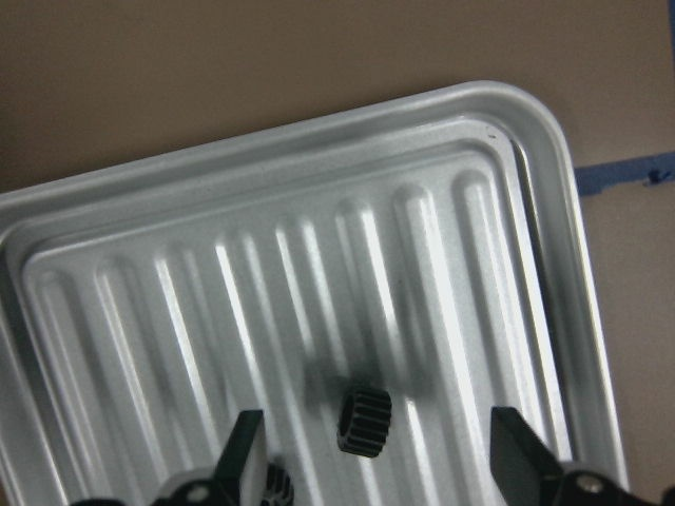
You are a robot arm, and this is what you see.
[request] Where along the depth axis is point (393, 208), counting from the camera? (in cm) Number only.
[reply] 16.6
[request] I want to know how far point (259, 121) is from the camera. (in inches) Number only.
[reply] 6.5
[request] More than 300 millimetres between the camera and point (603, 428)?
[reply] No.
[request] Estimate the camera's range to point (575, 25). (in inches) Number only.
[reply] 6.5
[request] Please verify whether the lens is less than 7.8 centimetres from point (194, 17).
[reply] No.
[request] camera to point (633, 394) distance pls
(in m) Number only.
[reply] 0.185
